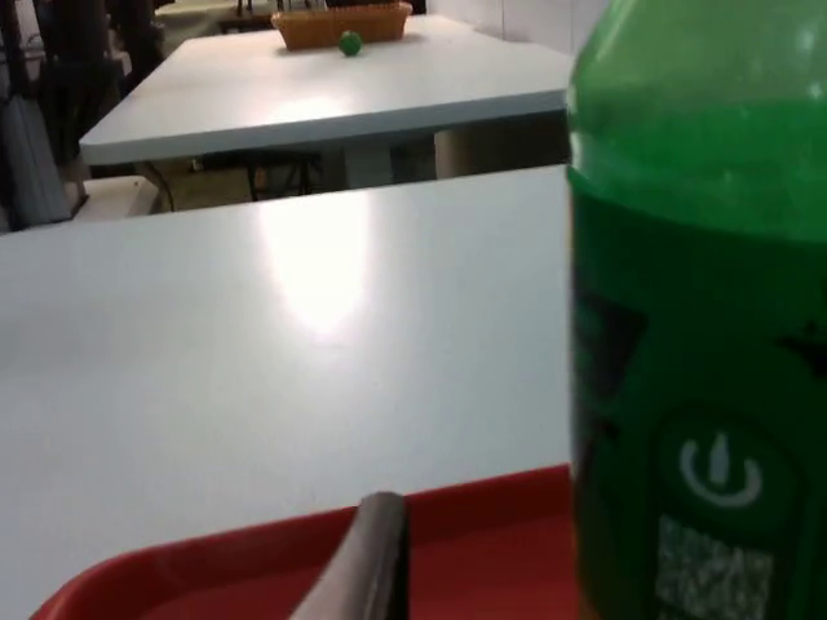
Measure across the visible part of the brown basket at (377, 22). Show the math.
Real span ≈ 25.8 cm
Edge pixels: (281, 32), (404, 20)
Span in the image = √((404 − 281)² + (32 − 20)²) = 124 px
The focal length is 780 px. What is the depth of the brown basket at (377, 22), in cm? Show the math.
Distance from the camera = focal length × real span ÷ span in the image = 780 × 25.8 ÷ 124 = 162.3 cm
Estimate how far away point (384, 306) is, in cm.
44.4
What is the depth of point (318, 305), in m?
0.452
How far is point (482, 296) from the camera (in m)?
0.446
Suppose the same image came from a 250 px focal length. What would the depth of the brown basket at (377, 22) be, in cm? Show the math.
Distance from the camera = focal length × real span ÷ span in the image = 250 × 25.8 ÷ 124 = 52.0 cm
